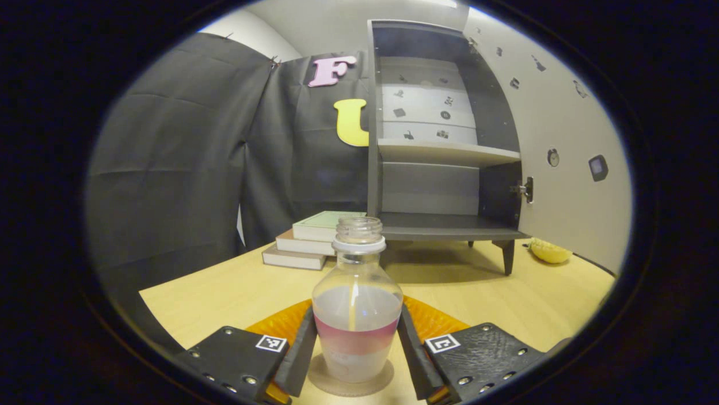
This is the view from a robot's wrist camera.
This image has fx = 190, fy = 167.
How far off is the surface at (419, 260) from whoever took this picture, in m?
Approximately 0.513 m.

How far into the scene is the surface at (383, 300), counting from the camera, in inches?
Approximately 3.7 in.

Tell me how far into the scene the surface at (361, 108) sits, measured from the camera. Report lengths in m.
Approximately 0.810 m.

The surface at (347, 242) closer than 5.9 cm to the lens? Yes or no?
No.

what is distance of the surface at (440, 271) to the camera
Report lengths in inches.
Approximately 17.1 in.

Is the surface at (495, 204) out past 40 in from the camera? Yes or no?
No.

